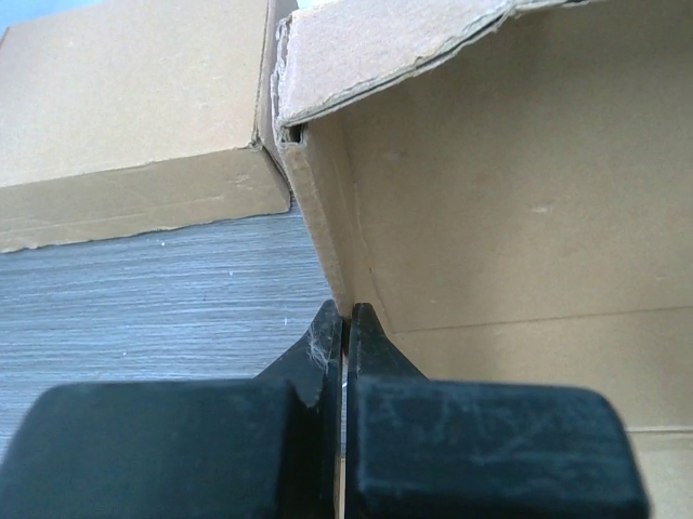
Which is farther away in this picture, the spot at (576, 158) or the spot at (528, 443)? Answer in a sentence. The farther one is the spot at (576, 158).
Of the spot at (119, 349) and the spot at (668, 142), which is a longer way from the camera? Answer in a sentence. That's the spot at (119, 349).
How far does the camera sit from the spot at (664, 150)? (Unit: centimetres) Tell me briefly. 17 centimetres from the camera.
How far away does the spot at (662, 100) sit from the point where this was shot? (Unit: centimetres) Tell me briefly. Somewhere near 16 centimetres.
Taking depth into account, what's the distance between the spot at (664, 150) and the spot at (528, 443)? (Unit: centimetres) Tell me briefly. Looks like 19 centimetres.
